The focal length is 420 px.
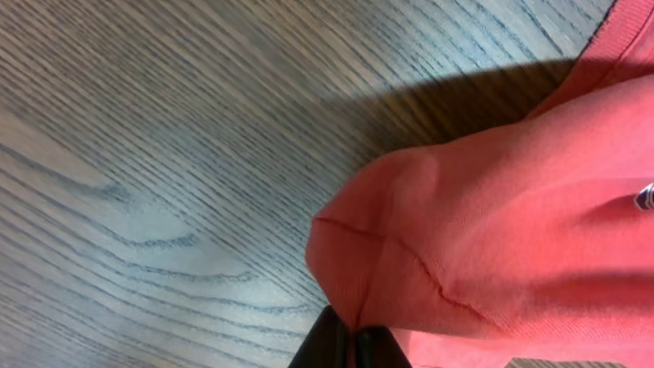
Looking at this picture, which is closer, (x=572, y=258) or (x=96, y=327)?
(x=572, y=258)

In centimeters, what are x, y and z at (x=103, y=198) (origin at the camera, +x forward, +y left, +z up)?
(18.5, 9.6, -0.6)

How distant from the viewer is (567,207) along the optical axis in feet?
0.541

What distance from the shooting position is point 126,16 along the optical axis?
0.161 metres

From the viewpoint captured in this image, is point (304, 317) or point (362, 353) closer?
point (362, 353)

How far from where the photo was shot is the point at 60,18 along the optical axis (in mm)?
161

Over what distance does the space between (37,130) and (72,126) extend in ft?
0.046

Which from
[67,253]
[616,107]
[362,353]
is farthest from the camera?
[67,253]

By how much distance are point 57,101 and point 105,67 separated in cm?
2.5

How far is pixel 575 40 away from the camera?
0.523 ft

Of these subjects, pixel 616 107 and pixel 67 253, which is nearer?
pixel 616 107

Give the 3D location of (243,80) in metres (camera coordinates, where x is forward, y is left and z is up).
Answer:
(0.168, 0.033, 0.041)

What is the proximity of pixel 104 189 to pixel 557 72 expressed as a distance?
0.196 meters

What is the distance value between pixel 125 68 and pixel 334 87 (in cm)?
8.2

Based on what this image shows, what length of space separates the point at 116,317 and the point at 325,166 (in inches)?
4.95

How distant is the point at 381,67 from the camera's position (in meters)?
0.165

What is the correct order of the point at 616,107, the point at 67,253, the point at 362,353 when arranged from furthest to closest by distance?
the point at 67,253 > the point at 616,107 > the point at 362,353

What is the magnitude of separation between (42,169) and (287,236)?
106mm

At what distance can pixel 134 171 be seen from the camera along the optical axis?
18.1 cm

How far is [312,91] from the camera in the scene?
0.169 meters

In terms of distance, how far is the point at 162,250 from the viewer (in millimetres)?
193

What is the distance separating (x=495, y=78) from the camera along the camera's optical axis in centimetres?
16.5

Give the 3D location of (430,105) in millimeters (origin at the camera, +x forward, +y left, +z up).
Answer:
(169, -43, 32)
